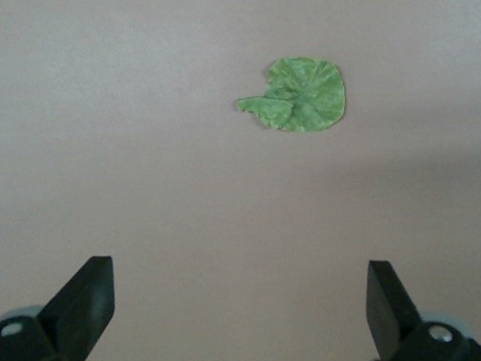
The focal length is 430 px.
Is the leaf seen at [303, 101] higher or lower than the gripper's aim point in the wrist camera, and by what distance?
4.7 cm up
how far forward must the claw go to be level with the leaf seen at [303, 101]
approx. 43.7 cm
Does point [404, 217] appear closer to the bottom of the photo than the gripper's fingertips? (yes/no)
no
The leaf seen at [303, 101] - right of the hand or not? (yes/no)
yes
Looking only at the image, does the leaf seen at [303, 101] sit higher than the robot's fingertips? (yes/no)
yes
